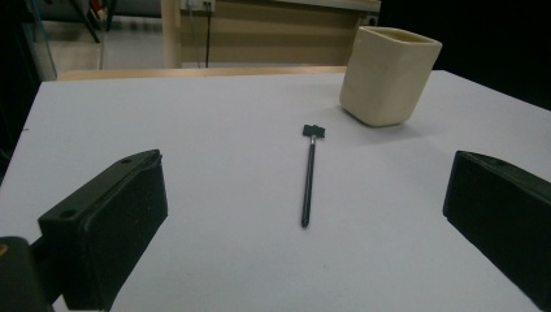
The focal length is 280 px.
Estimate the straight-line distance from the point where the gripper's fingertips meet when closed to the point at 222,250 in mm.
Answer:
106

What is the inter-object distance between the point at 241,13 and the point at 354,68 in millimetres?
1402

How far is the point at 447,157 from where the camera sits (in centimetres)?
33.0

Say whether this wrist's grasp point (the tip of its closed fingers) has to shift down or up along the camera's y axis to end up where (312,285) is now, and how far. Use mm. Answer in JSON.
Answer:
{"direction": "down", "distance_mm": 78}

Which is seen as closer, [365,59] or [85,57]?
[365,59]

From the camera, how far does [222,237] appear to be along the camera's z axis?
0.640 feet

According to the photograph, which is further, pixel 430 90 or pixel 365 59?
pixel 430 90

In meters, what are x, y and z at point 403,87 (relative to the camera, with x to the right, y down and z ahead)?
(0.152, -0.081, 0.334)

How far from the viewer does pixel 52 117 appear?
0.936 feet

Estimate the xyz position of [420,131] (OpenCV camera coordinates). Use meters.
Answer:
(0.195, -0.033, 0.378)

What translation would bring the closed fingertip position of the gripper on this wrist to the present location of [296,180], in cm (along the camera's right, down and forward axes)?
(0.9, 2.0, 14.4)

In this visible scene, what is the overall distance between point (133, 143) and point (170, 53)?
63.37 inches

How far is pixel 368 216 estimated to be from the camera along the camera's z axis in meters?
0.229

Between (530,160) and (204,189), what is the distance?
402 millimetres

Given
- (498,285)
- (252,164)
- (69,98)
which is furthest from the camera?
(69,98)

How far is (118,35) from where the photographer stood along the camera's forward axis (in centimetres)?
300.0

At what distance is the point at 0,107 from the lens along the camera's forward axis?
1.082 m

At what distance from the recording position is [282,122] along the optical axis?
0.343 metres

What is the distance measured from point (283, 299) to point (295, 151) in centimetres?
15.8

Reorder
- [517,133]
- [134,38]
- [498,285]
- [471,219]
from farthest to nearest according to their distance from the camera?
[134,38], [517,133], [498,285], [471,219]

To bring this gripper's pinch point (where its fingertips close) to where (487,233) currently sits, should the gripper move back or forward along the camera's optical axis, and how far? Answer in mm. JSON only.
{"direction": "back", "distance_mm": 32}

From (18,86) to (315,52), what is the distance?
5.078 feet

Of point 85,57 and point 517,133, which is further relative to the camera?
point 85,57

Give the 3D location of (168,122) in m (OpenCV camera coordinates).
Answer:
(-0.117, -0.036, 0.306)

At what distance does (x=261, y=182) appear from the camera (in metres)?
0.246

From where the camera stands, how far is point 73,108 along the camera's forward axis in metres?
0.304

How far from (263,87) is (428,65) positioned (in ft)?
0.732
